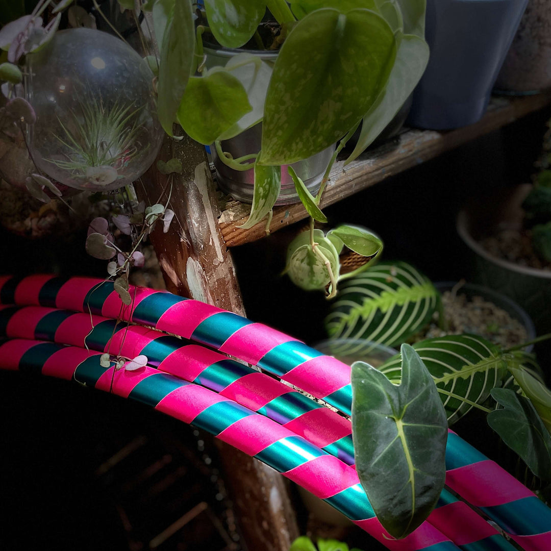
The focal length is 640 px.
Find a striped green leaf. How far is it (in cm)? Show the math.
Location: (457, 370)
Opposite edges: (384, 362), (504, 375)
Span in pixels = sqrt((504 - 384)^2 + (375 - 362)^2) = 121 px
Physical span: about 8.9 cm
Depth = focal length * physical span / span in pixels = 640 * 8.9 / 121 = 47.1 cm
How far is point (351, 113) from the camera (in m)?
0.326
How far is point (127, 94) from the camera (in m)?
0.352
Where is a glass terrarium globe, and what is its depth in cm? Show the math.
Location: (92, 110)
Opposite edges: (72, 29), (110, 189)
Span in pixels = sqrt((110 - 72)^2 + (189 - 29)^2) = 164 px
Physical span: about 9.1 cm
Depth = focal length * physical span / span in pixels = 640 * 9.1 / 164 = 35.5 cm
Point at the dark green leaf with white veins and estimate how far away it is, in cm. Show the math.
Location: (399, 442)
Opposite edges: (403, 344), (406, 534)
Span in pixels = sqrt((406 - 403)^2 + (534 - 344)^2) = 190 px
Physical span: about 10.2 cm
Depth = focal length * physical span / span in pixels = 640 * 10.2 / 190 = 34.4 cm
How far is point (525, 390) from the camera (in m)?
0.416
